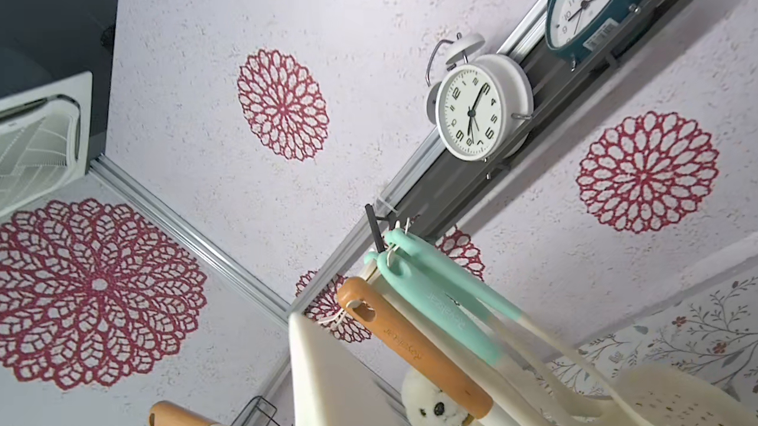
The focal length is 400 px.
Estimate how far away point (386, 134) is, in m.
0.631
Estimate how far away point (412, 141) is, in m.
0.624
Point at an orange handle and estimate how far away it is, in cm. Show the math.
Pixel: (359, 297)
Endpoints: (342, 284), (488, 412)
Size in pixels = √((488 − 342)² + (412 − 284)²) = 194 px
Real size ≈ 12.7 cm
Depth = focal length × real size / size in pixels = 400 × 12.7 / 194 = 26.2 cm
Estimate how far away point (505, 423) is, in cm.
27.4
